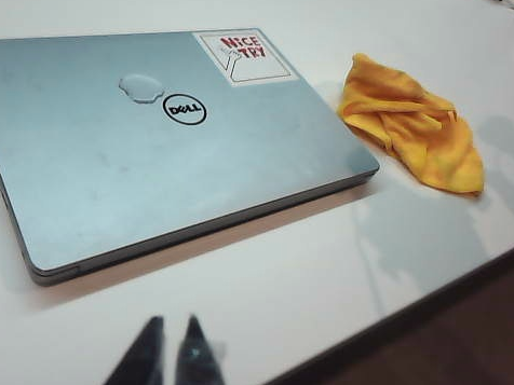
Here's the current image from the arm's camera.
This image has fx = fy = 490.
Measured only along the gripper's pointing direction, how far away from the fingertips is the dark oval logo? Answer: Approx. 33.2 cm
